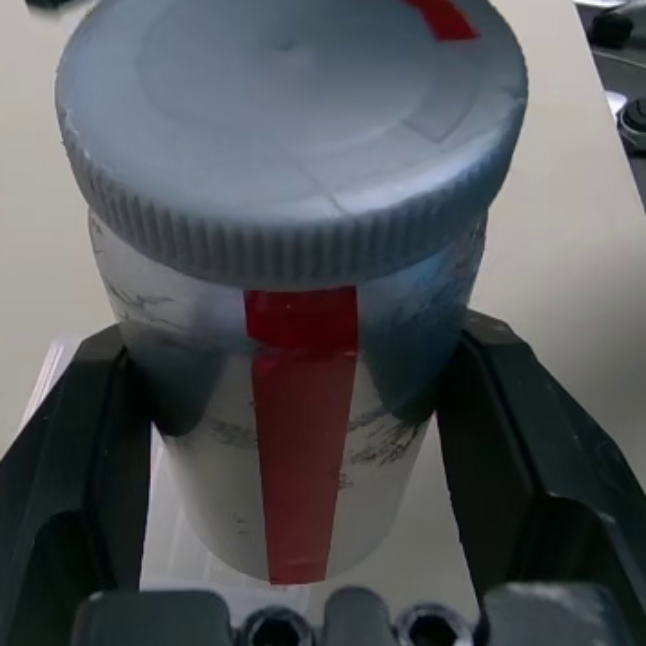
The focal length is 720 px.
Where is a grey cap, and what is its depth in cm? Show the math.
Location: (293, 113)
Edges: (58, 114), (523, 114)
Size in pixels = 523 − 58 = 465 px
Physical size ≈ 4.7 cm
Depth = focal length × physical size ÷ size in pixels = 720 × 4.7 ÷ 465 = 7.3 cm
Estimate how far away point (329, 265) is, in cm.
6.9
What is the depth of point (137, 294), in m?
0.084
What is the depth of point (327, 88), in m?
0.073
